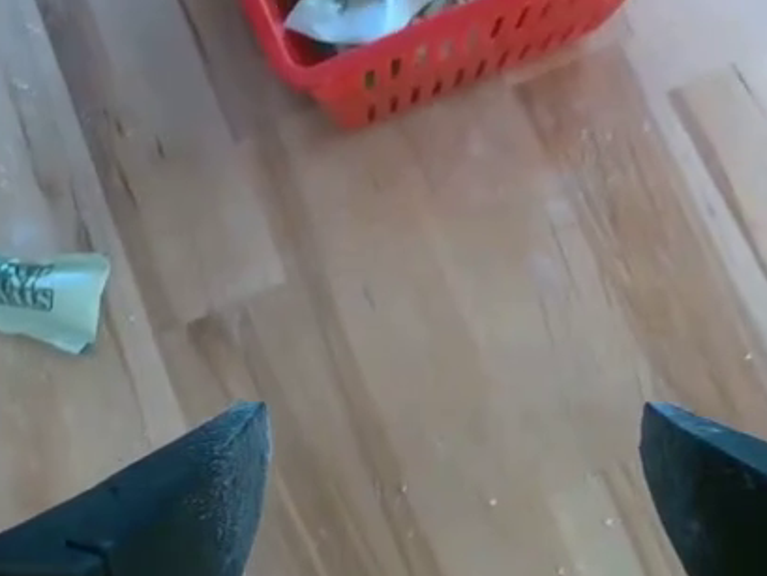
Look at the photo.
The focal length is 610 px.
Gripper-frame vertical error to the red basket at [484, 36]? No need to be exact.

Move the gripper 3 inches up.

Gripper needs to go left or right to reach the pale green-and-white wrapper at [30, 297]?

For the pale green-and-white wrapper at [30, 297], it's left.

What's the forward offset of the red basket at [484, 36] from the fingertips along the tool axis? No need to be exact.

3 inches.

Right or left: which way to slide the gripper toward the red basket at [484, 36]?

Easy: right.

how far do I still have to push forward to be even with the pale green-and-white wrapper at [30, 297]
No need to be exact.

3 inches in the pointing direction.

